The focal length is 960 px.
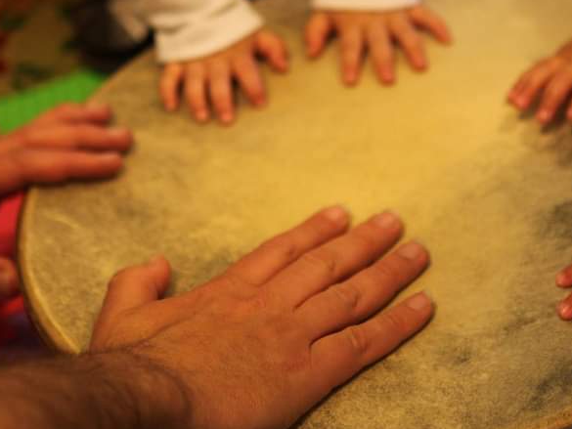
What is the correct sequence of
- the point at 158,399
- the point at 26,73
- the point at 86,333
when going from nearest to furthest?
the point at 158,399 → the point at 86,333 → the point at 26,73

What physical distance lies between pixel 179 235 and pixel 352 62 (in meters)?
0.25

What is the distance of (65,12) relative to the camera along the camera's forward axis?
4.18 ft

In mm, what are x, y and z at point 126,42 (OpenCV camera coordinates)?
(-214, -232, 1301)

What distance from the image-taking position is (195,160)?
882mm

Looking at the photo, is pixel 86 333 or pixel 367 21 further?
pixel 367 21

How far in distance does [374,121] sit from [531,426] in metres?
0.35

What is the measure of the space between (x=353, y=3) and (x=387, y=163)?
223mm

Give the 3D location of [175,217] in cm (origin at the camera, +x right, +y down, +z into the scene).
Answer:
(-9, 0, 84)

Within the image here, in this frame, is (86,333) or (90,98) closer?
(86,333)

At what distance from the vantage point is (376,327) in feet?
2.31

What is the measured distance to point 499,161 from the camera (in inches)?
32.6

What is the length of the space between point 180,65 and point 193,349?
388 millimetres

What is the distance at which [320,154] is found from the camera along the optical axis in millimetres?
869

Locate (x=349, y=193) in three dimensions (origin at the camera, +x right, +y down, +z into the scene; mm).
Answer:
(55, -18, 832)

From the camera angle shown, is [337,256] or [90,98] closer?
[337,256]

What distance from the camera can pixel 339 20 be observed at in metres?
0.99

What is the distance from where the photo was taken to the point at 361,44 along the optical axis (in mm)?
953

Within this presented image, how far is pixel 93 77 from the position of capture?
1.39 meters

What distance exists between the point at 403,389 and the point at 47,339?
0.28 metres

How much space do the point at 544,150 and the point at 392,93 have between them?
160 mm

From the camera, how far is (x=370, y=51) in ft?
3.14

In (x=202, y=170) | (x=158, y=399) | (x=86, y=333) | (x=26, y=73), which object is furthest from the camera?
(x=26, y=73)
